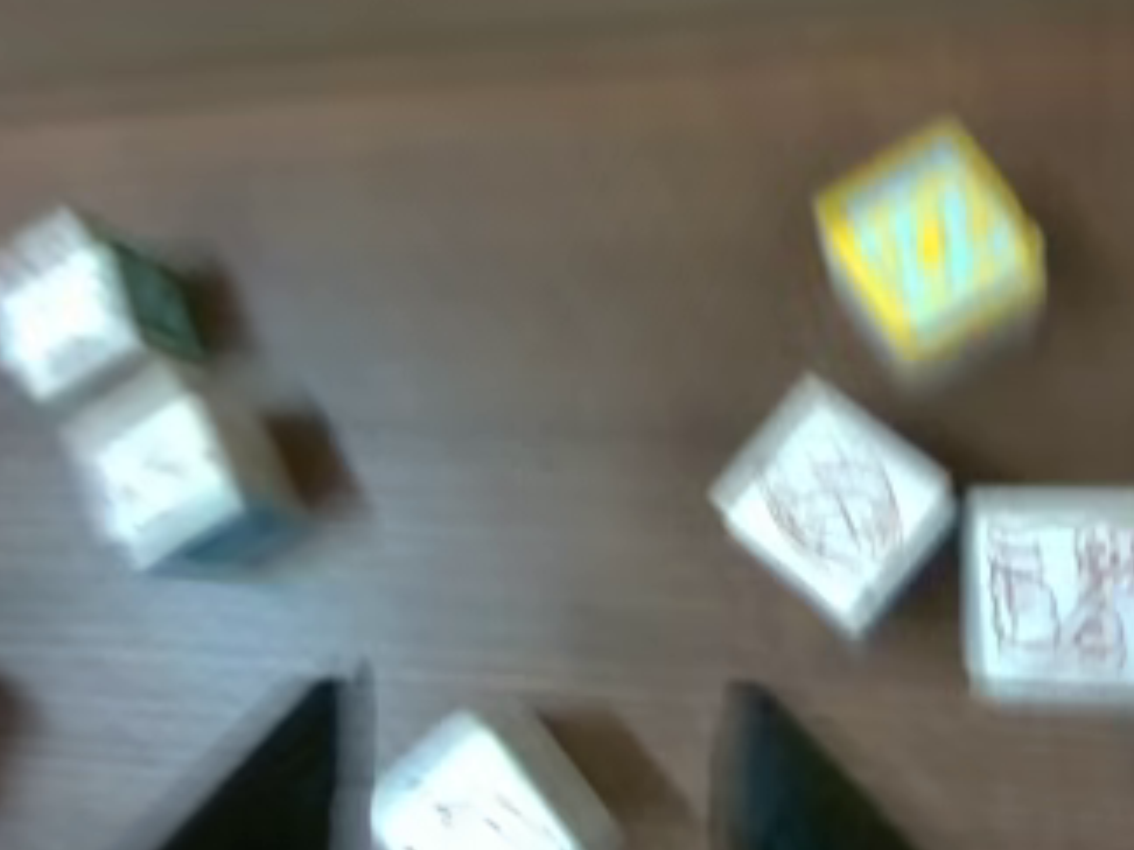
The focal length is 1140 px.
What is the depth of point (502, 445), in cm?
25.2
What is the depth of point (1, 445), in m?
0.291
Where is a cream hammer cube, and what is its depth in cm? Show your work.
Pixel: (838, 505)
Edges: (756, 438), (916, 569)
Apparent size = √((916 - 756)² + (569 - 438)²) = 207 px
Physical size ≈ 3.6 cm
Distance from the camera = focal length × physical size / apparent size = 1140 × 3.6 / 207 = 19.8 cm
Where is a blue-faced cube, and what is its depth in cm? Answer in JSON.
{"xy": [82, 306], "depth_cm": 25.7}
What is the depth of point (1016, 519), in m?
0.189
